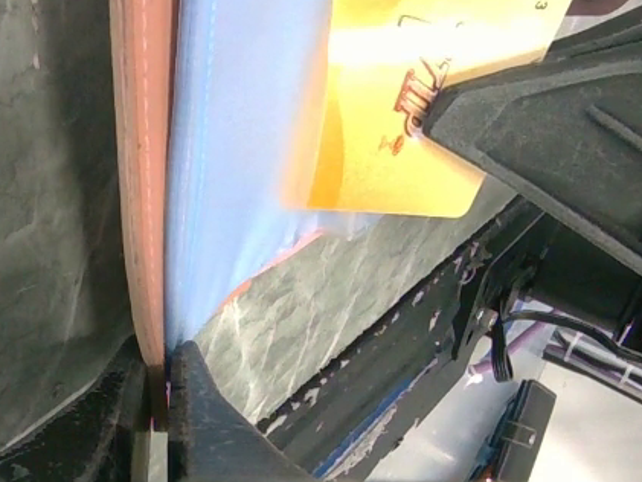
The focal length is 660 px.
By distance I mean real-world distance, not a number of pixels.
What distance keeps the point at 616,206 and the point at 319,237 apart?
7.8 centimetres

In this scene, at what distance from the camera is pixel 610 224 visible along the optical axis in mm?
189

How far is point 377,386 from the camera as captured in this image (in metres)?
0.32

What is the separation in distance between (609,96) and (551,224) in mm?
264

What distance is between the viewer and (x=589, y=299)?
1.341 feet

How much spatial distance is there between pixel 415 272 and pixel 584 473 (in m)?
0.88

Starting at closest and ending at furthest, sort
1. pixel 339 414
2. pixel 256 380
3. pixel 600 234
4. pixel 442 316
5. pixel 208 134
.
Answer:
pixel 208 134 < pixel 600 234 < pixel 256 380 < pixel 339 414 < pixel 442 316

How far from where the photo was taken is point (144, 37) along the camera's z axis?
96mm

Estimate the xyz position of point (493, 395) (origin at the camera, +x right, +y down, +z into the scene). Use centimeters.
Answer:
(14.9, 13.9, 61.8)

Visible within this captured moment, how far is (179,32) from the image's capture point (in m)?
0.10

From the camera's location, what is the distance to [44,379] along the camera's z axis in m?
0.13

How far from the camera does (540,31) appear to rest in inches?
6.17

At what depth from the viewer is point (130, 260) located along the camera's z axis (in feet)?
0.37

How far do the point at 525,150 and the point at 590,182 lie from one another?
0.02m

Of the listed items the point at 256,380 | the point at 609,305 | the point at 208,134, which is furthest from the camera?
the point at 609,305

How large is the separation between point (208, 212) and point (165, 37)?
39 mm

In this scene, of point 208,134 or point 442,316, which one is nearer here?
point 208,134

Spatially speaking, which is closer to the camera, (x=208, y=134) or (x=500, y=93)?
(x=208, y=134)

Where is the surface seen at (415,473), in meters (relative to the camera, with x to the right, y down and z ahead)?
(0.065, 0.165, 0.479)

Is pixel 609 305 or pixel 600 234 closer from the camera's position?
pixel 600 234

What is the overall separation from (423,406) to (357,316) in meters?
0.16

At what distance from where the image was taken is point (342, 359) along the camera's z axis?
0.27 metres

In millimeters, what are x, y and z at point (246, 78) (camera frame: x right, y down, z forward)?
(-15, -31, 126)
